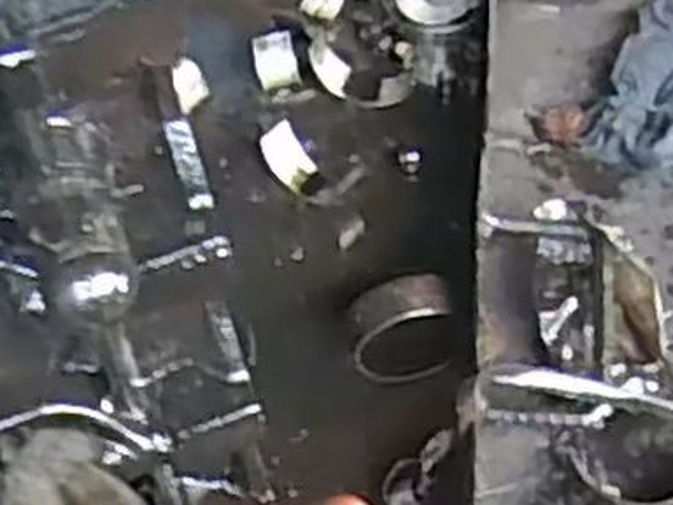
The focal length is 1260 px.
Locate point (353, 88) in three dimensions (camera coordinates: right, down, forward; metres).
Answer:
(0.011, -0.109, 0.834)

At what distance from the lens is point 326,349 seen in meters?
0.72

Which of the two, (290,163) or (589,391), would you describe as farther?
(290,163)

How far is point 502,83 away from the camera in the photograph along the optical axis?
0.86 metres

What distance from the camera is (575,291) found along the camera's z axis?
28.28 inches

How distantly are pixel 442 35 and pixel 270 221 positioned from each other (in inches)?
7.76

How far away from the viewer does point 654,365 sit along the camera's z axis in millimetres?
691

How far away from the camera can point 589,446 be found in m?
0.68

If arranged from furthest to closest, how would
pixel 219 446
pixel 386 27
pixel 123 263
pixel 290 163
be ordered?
pixel 386 27 > pixel 290 163 > pixel 219 446 > pixel 123 263

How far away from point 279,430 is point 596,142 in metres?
0.29

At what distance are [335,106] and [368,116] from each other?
24 millimetres

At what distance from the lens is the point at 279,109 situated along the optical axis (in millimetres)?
826

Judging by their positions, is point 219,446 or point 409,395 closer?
point 219,446

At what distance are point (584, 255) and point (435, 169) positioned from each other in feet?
0.40

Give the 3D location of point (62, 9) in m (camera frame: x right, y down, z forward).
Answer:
(-0.065, -0.058, 0.299)

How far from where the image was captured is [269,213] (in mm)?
769

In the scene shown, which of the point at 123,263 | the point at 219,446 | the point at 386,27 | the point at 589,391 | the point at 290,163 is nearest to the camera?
the point at 123,263

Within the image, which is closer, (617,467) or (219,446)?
(219,446)

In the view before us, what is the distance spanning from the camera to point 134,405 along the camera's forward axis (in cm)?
47.0

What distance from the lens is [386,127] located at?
2.685 ft

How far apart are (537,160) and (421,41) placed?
12.2 cm

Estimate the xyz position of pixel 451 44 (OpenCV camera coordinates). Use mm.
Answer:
(78, -141, 857)

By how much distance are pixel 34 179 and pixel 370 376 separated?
0.37m
